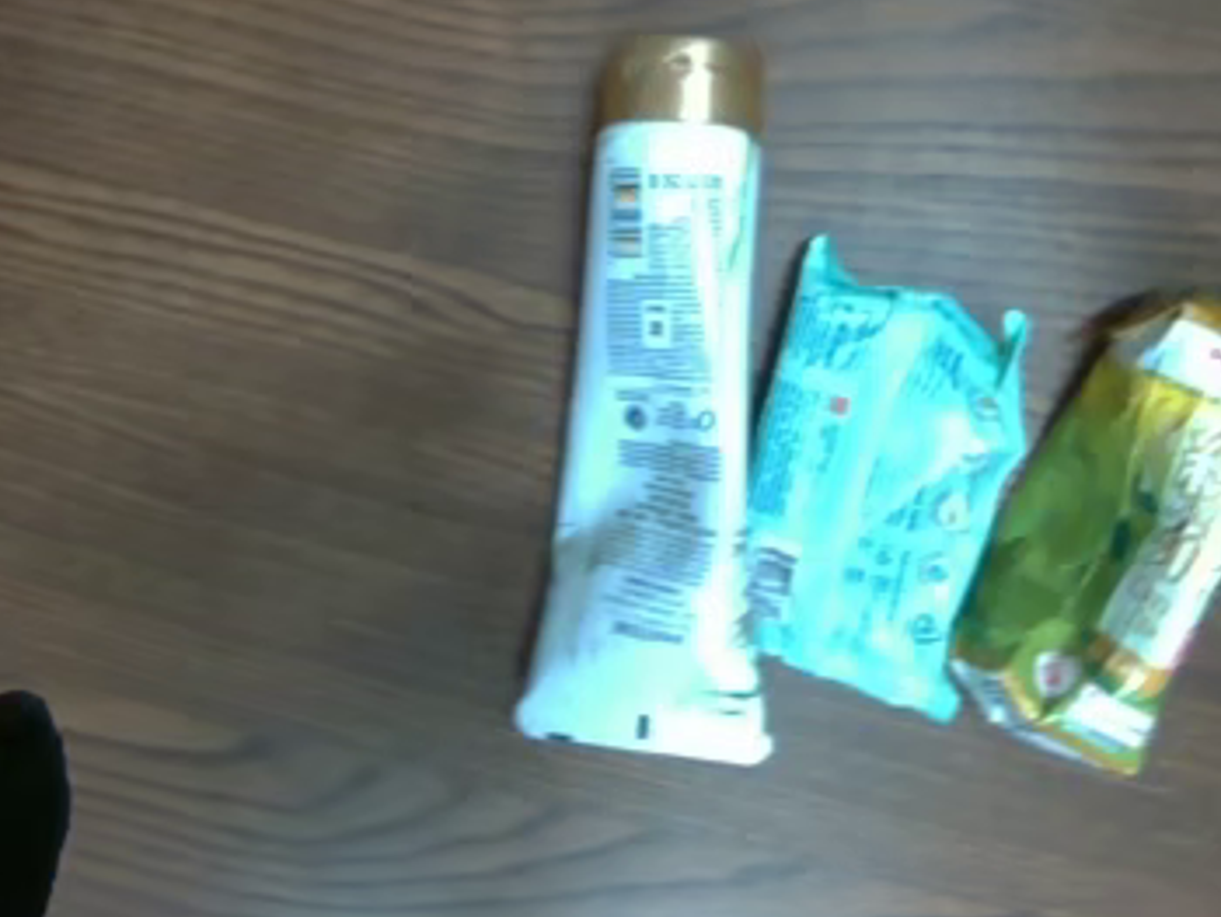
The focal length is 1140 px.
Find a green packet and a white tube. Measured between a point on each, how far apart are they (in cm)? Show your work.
Green packet: pixel (894, 444), depth ≈ 34.1 cm
White tube: pixel (647, 667), depth ≈ 33.2 cm
Difference in the image plane ≈ 9.9 cm
Depth difference = 34.1 - 33.2 = 0.9 cm
Distance = √(difference in the image plane² + depth difference²) = √(9.9² + 0.9²) = 9.9 cm
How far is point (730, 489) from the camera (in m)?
0.321
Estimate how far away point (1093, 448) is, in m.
0.338
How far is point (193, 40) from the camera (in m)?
0.368
